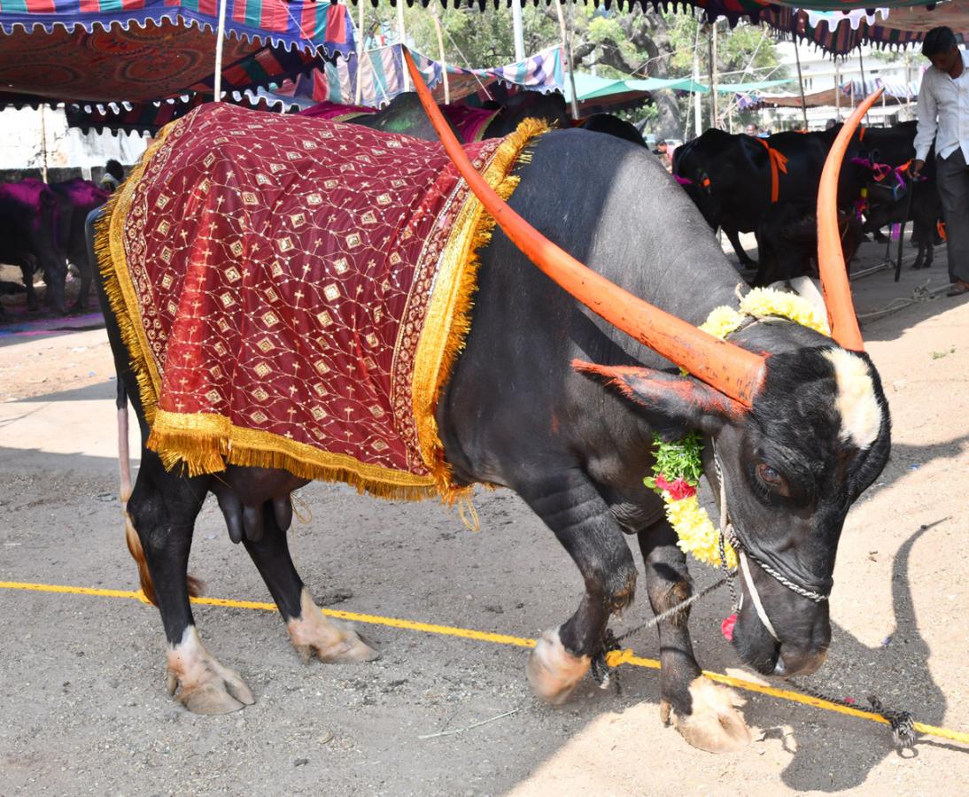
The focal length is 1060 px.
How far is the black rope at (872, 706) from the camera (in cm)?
253.9
